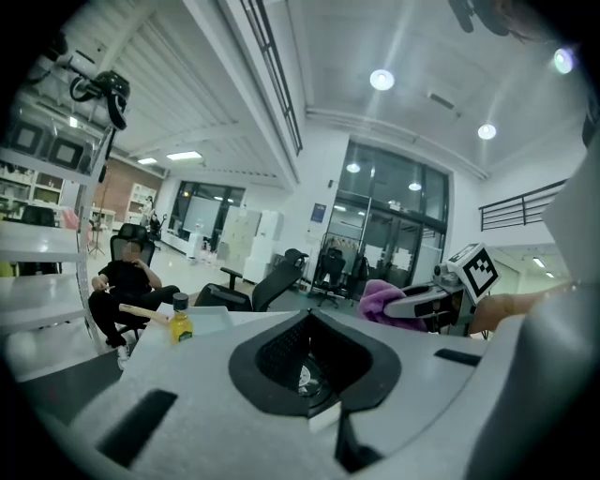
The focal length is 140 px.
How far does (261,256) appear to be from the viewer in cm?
302.7

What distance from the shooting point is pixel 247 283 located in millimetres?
3031

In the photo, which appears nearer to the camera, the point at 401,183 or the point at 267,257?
the point at 267,257

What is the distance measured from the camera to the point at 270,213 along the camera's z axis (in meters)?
3.207

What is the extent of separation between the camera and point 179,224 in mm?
3955

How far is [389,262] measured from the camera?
337.3cm

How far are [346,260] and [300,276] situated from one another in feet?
8.236

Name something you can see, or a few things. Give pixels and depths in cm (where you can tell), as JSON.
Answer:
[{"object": "cloth", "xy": [383, 299], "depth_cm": 19.8}, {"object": "burner", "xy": [303, 378]}]

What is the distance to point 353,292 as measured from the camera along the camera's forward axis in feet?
10.832

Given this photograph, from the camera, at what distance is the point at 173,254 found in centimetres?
334.9

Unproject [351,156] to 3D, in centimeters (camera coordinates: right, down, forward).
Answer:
(130.6, -244.9, 367.1)

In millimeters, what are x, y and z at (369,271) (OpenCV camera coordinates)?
(1624, 794, 3398)

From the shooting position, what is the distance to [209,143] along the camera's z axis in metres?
2.288

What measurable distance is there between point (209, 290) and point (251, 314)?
2.821 ft

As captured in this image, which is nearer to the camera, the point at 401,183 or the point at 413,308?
the point at 413,308

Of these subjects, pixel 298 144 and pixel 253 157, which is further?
pixel 298 144

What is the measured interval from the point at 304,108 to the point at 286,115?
153.6 centimetres

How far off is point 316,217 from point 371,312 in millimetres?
3267
